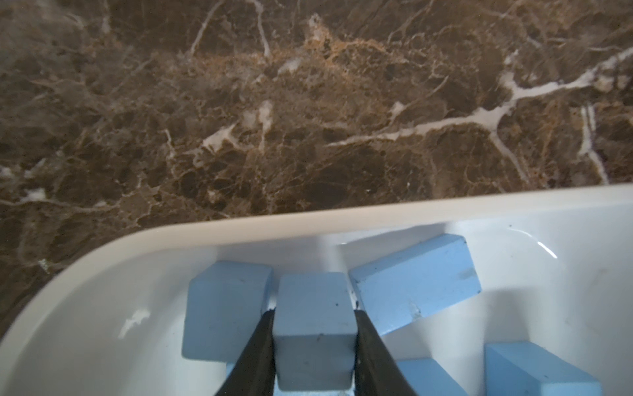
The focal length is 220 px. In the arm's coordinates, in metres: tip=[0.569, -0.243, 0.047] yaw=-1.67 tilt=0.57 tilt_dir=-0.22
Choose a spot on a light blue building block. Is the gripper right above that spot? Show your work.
Light blue building block: at (315, 329)
Where the gripper would land: (314, 322)
Error right in the picture ~ -0.002 m
Error up in the picture ~ 0.006 m (measured parallel to the ground, though from here the point appears below the landing spot)
Picture right, in the arm's axes = (cos(yaw), sin(yaw)) = (cos(-1.67), sin(-1.67)) = (-0.099, -0.995)
Picture up, in the arm's axes = (-sin(yaw), cos(yaw)) = (0.995, -0.099)
Move = error right * picture right + error up * picture up = -0.002 * (-0.099, -0.995) + 0.006 * (0.995, -0.099) = (0.006, 0.001) m
New position = tip + move = (0.569, -0.243) + (0.006, 0.001) = (0.575, -0.242) m
Length of the move = sqrt(0.006**2 + 0.001**2) = 0.006 m
Lined up (within 0.02 m)? 0.006 < 0.02, so yes
